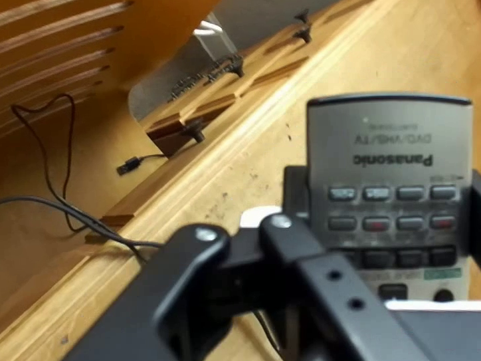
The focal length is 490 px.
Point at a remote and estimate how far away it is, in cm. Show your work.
Location: (387, 139)
Endpoints: (309, 197), (468, 197)
Apparent size = 468 - 309 = 159 px
Physical size ≈ 4.8 cm
Distance = focal length * physical size / apparent size = 490 * 4.8 / 159 = 14.8 cm
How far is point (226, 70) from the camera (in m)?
0.857
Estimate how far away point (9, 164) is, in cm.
59.1
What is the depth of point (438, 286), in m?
0.146
